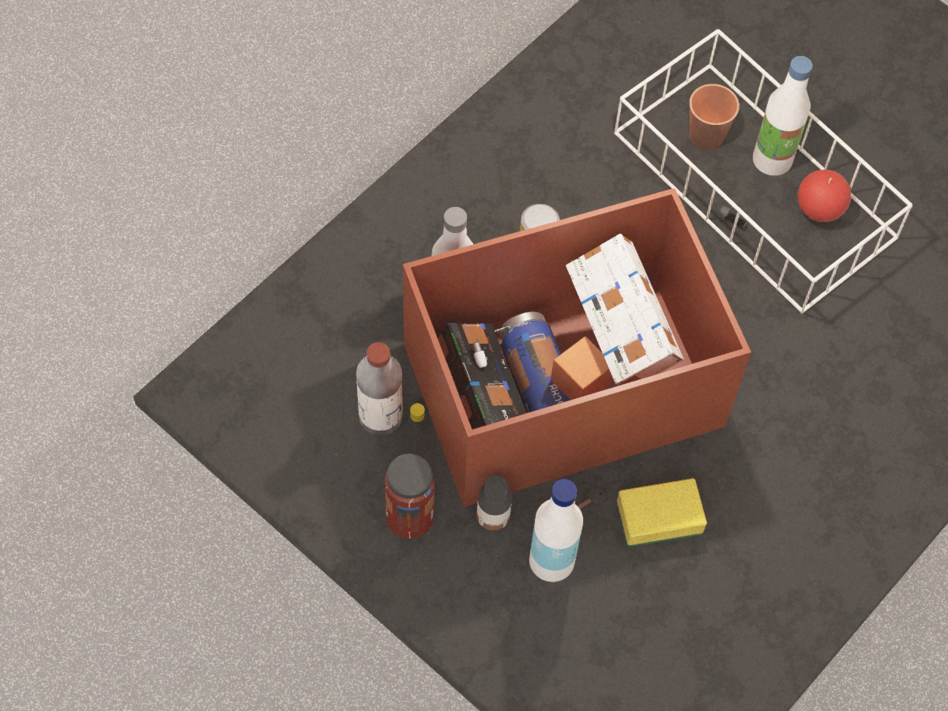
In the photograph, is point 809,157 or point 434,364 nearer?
point 434,364

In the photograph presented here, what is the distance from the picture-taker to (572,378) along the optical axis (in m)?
2.41

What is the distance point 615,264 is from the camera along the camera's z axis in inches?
95.28

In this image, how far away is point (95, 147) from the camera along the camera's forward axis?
377.3cm

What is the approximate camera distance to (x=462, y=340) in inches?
97.31

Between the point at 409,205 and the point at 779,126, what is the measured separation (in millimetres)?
543

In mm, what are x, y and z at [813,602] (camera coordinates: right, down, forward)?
(445, 324, 2411)

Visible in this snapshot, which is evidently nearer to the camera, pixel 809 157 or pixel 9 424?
pixel 809 157

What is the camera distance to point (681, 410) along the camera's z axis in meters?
2.42

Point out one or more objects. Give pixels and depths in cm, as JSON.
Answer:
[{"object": "box", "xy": [624, 311], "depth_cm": 239.7}, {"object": "bottle", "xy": [379, 390], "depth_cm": 238.9}]

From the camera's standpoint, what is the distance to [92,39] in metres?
3.90

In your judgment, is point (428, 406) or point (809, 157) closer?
point (428, 406)

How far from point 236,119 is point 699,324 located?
161.6 cm

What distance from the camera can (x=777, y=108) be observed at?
2595mm

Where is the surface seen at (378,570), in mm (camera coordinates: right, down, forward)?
(-125, 283, 2414)

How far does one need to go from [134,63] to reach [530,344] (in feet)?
5.58

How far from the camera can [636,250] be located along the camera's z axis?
2.55 meters

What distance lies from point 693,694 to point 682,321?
523 mm
